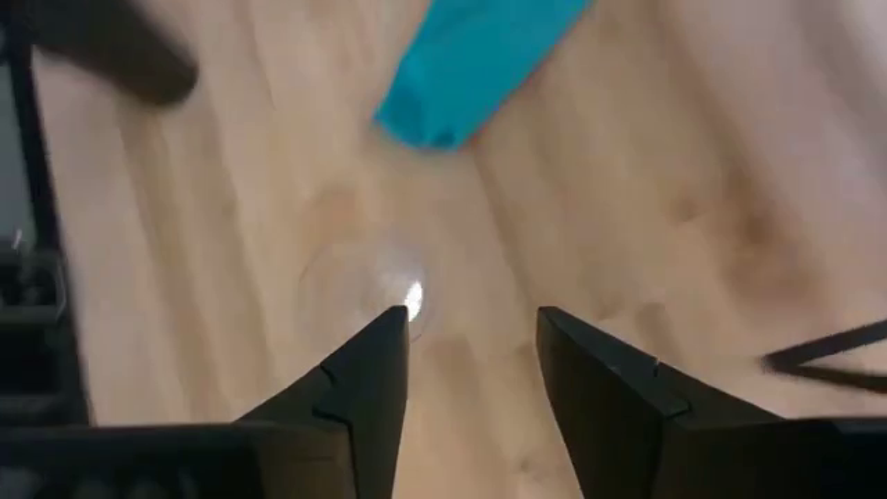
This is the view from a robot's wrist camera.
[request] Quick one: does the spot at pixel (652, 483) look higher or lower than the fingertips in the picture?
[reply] lower
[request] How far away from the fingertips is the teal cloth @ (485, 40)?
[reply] 26.0 cm
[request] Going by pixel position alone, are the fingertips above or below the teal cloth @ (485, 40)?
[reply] below
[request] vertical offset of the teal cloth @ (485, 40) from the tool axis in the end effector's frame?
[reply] up 8.1 cm
